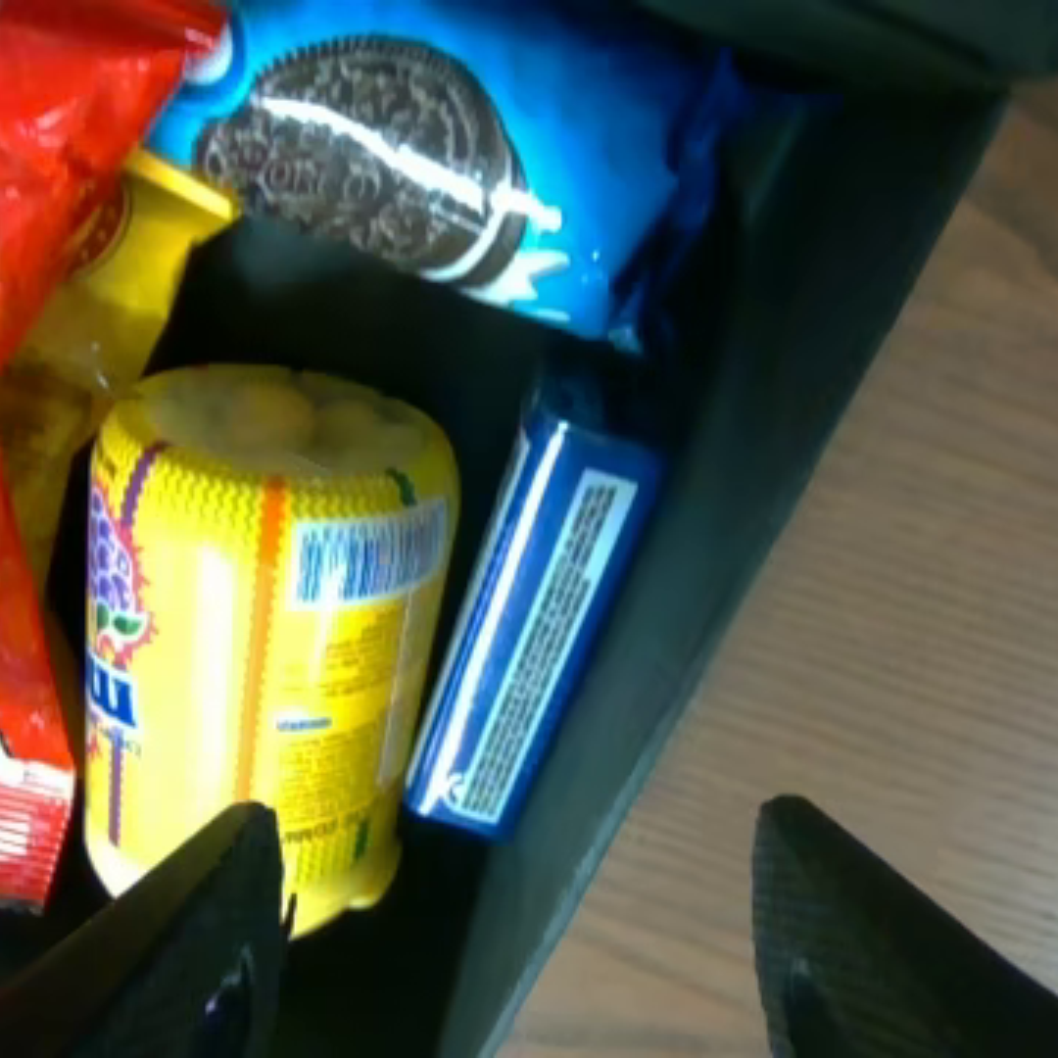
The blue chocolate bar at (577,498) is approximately 0.020 m in width.
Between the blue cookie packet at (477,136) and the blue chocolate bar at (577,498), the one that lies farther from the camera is the blue chocolate bar.
